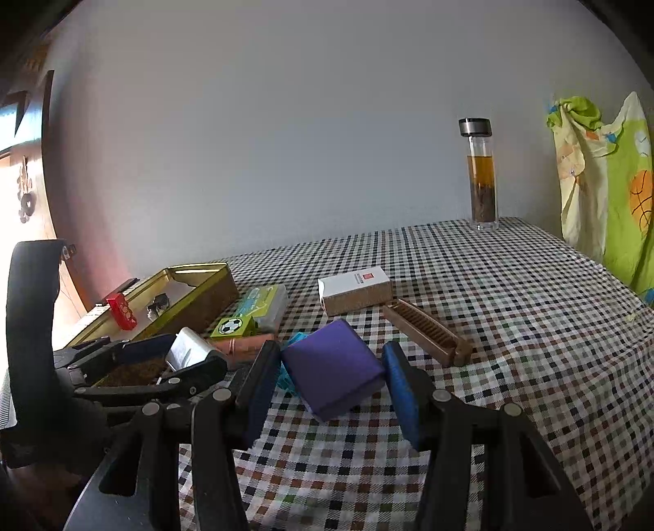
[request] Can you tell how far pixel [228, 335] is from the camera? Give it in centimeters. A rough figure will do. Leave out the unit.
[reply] 22
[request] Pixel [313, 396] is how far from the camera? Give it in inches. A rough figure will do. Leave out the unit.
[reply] 4
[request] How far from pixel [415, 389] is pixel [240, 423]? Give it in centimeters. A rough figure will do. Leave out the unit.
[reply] 6
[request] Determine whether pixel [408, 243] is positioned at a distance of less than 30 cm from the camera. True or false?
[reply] false
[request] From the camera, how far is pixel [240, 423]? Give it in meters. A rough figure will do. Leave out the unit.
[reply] 0.06
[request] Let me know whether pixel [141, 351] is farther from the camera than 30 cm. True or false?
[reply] false
